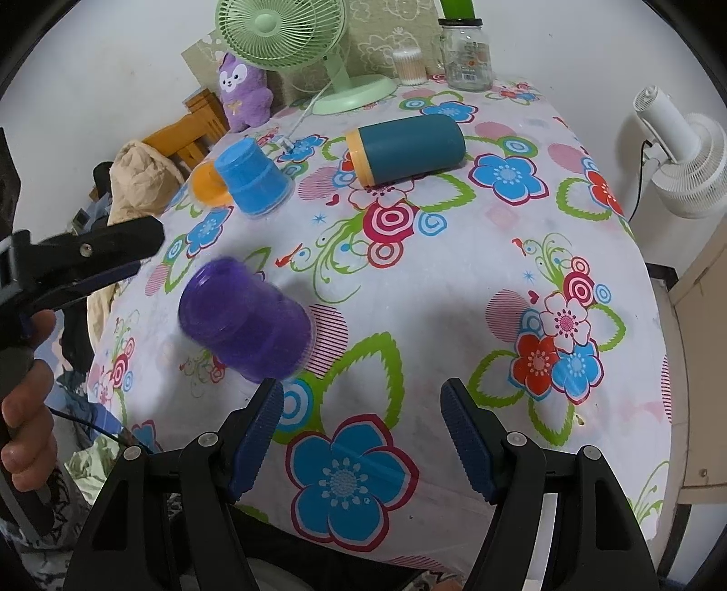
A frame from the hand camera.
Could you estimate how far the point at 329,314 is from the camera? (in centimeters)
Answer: 21.1 cm
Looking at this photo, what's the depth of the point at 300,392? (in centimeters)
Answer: 18.8 cm
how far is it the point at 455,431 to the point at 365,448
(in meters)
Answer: 0.082 m
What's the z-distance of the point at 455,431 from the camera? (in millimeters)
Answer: 94 mm
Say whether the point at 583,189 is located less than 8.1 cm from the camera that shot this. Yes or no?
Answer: no
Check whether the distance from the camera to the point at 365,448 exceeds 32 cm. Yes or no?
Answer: no
